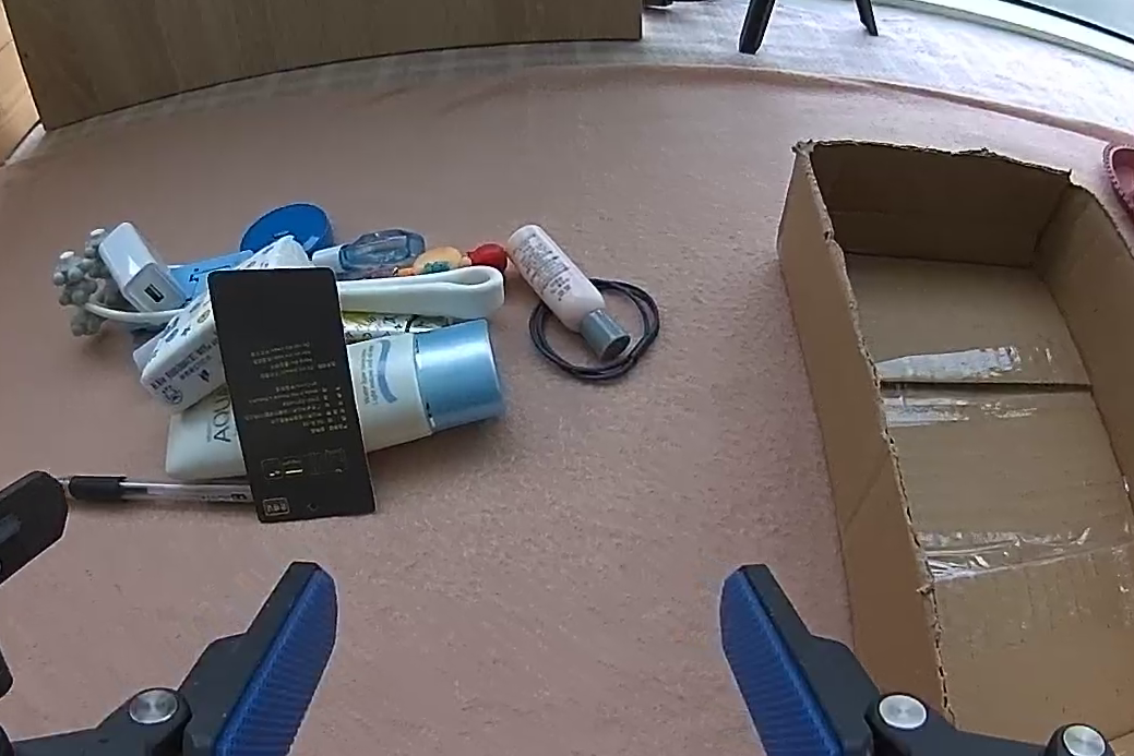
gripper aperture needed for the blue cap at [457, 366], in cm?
I'd put it at 2.9 cm.
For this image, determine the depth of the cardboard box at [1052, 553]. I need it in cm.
I'd estimate 20.1 cm.
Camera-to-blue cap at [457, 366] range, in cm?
Close to 24.5 cm.
